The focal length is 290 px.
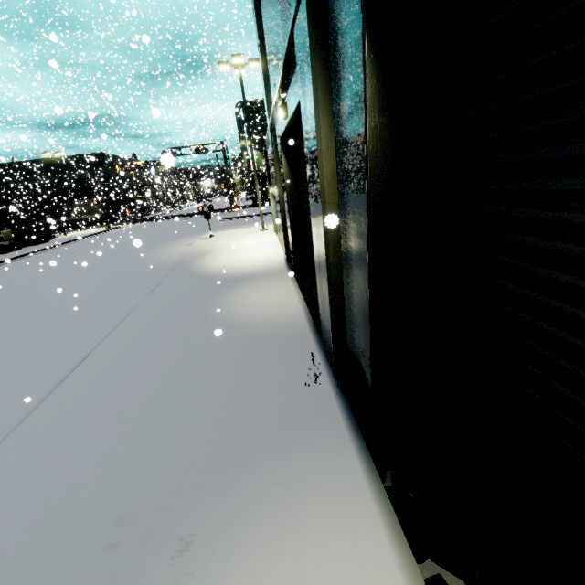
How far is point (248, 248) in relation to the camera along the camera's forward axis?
15586mm

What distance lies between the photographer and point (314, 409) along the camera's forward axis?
4113 millimetres

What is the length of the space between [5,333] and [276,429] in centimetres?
998

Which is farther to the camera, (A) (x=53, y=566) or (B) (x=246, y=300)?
(B) (x=246, y=300)

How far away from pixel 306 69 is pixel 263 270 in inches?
317

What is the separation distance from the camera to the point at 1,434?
14.2 ft

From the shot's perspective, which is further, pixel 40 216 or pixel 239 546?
pixel 40 216

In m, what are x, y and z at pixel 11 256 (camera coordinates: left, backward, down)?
(22.94, -23.88, -2.95)

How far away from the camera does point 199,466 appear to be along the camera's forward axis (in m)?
3.46

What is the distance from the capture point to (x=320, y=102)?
331cm

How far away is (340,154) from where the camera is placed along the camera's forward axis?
3328mm

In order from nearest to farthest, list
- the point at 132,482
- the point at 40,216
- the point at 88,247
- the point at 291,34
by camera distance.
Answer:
the point at 132,482, the point at 291,34, the point at 88,247, the point at 40,216

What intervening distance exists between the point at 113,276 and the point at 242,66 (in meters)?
14.8

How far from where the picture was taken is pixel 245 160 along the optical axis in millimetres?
50281

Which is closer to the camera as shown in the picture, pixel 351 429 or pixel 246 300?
pixel 351 429

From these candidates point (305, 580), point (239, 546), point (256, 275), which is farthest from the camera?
point (256, 275)

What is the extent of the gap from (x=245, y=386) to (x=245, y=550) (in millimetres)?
2319

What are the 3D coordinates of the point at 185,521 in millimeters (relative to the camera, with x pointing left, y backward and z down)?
(1067, -2906, 2275)

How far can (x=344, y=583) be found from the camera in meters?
2.32

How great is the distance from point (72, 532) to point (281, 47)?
8.77 m

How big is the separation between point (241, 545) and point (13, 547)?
2.28 m

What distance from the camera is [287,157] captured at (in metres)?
9.82

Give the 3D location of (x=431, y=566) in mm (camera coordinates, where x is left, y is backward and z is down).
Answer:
(-1177, -2469, 2311)
